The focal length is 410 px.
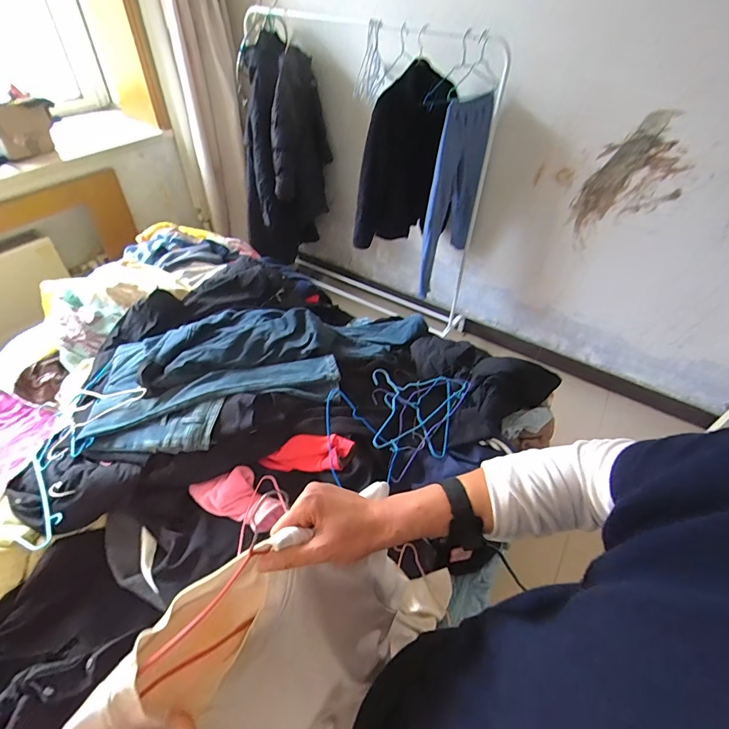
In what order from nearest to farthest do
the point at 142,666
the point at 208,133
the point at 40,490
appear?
the point at 142,666 < the point at 40,490 < the point at 208,133

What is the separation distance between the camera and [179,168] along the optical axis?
2.17 m

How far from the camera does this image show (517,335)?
90.54 inches

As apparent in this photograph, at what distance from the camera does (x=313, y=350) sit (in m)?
1.17

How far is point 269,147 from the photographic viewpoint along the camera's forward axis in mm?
1764

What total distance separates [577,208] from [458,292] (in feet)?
2.28

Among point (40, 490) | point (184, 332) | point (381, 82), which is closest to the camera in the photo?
point (40, 490)

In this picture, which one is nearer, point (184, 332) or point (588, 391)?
point (184, 332)

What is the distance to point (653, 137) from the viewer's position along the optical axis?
1.56 metres

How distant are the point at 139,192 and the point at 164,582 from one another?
1.95 metres

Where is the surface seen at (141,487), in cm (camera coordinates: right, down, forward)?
(-55.6, 30.7, 102.3)

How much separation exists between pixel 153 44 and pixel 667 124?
2.11 metres

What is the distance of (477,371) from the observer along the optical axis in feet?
4.20

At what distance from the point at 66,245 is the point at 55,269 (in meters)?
0.13

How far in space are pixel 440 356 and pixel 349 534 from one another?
984 mm

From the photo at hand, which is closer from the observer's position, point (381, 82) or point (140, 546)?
point (140, 546)

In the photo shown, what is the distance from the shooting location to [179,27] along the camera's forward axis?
67.30 inches

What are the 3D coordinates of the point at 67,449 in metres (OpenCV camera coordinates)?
(-0.725, 0.207, 0.997)

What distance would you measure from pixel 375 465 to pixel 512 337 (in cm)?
155.7

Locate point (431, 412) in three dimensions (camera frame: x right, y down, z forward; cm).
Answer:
(19.6, 14.2, 120.6)

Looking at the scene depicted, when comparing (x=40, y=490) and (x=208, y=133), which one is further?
(x=208, y=133)

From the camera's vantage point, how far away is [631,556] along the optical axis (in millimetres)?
315

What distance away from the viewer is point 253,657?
0.46 meters
